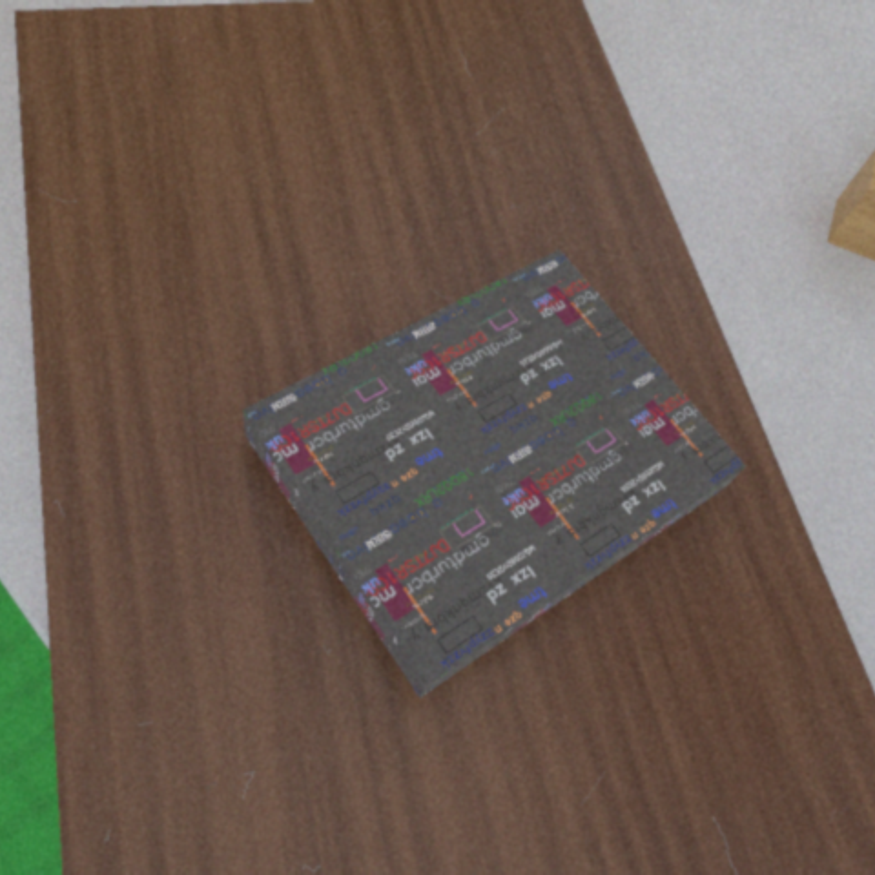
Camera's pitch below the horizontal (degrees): 62
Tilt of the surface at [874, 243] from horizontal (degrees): 90
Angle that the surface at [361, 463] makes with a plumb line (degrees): 90
